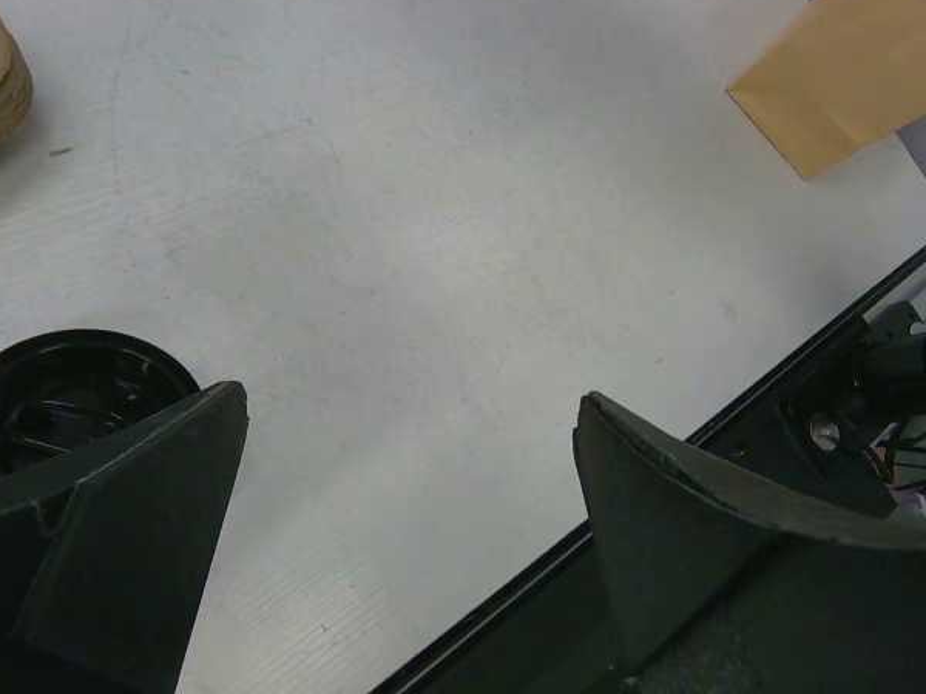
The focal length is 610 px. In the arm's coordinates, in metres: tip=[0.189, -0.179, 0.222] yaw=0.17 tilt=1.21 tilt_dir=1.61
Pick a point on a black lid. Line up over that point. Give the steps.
Black lid: pixel (64, 389)
Where the gripper would land: (294, 465)
Gap right in the image ≈ -0.109 m
Gap up in the image ≈ 0.023 m
Image right, in the arm's axes = (cos(yaw), sin(yaw)) = (cos(0.17), sin(0.17)) = (0.986, 0.169)
Image up, in the arm's axes = (-sin(yaw), cos(yaw)) = (-0.169, 0.986)
Move = gap right × image right + gap up × image up = -0.109 × (0.986, 0.169) + 0.023 × (-0.169, 0.986) = (-0.111, 0.004) m
Target = tip + move = (0.189, -0.179) + (-0.111, 0.004) = (0.078, -0.175) m
Distance to move = √((-0.111)² + 0.004²) = 0.111 m
Lined up already (within 0.02 m)? 0.111 ≥ 0.02, so no
